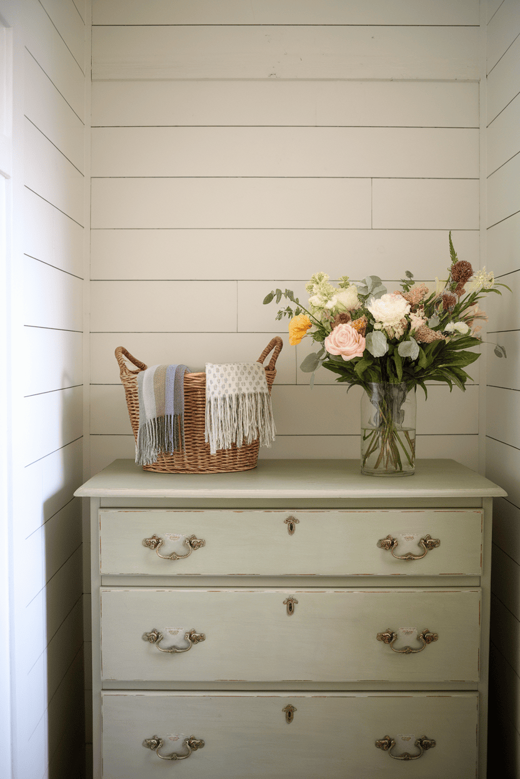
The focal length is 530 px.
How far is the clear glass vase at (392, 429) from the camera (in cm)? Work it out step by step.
Opposite edges: (388, 383), (388, 476)
Actual span ≈ 25.4 cm
Apparent span = 476 - 383 = 93 px
Distance from the camera = focal length · actual span / apparent span = 530 · 25.4 / 93 = 144.8 cm
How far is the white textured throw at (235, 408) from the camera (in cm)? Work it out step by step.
Opposite edges: (239, 363), (239, 447)
Actual span ≈ 22.3 cm
Apparent span = 447 - 363 = 84 px
Distance from the camera = focal length · actual span / apparent span = 530 · 22.3 / 84 = 140.7 cm
